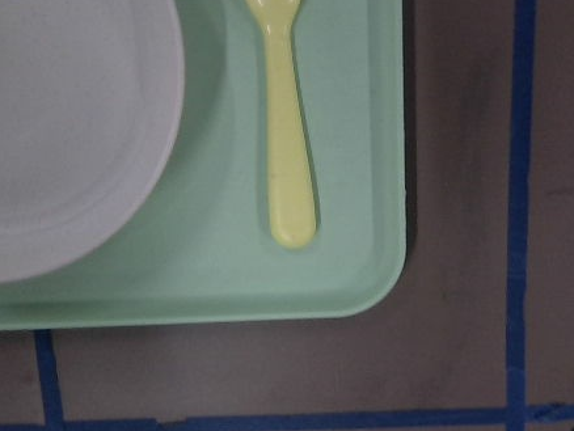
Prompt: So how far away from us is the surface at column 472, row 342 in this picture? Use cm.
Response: About 30.4 centimeters

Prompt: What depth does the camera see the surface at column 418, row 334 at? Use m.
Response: About 0.306 meters

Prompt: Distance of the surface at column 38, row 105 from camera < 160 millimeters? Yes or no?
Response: No

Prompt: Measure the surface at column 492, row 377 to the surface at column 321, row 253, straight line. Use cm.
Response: About 11.1 centimeters

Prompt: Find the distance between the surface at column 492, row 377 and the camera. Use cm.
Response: About 30.7 centimeters

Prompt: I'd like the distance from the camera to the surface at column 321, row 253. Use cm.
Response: About 30.0 centimeters

